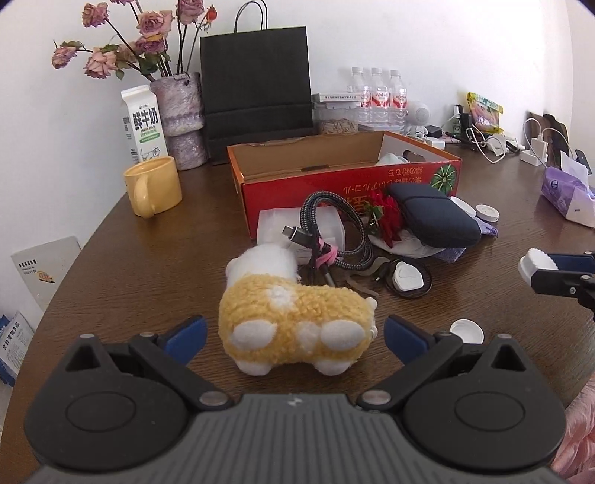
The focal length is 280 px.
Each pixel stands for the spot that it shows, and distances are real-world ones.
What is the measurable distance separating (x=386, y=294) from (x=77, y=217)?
0.947 metres

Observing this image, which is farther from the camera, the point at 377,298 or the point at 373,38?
the point at 373,38

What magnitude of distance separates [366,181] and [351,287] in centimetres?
14.8

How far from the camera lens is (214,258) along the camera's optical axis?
302mm

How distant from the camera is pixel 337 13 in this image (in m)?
0.567

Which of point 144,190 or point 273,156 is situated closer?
point 144,190

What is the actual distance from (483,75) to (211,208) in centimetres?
106.8

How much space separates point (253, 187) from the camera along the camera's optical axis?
0.299 metres

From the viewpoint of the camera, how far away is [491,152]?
0.697 metres

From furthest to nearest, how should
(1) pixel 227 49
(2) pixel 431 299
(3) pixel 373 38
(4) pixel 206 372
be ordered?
(3) pixel 373 38
(1) pixel 227 49
(2) pixel 431 299
(4) pixel 206 372

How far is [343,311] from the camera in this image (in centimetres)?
15.6

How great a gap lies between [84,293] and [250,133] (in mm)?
508

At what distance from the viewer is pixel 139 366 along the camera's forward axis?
78 mm

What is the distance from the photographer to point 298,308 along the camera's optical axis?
0.531ft

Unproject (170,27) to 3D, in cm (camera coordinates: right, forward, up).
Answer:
(-25.7, 38.8, 45.2)

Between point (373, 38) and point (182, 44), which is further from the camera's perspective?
point (373, 38)

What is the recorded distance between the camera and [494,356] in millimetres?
68

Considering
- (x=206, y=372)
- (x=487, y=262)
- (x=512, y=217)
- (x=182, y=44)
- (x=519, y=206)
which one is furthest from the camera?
(x=182, y=44)

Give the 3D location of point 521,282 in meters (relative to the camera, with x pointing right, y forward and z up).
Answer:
(0.245, 0.226, -0.036)

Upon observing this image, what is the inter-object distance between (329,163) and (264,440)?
0.547m

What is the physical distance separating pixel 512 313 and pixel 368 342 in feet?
0.522

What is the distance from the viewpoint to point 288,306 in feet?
0.530

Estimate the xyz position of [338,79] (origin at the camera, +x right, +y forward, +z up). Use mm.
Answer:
(122, 679, 482)
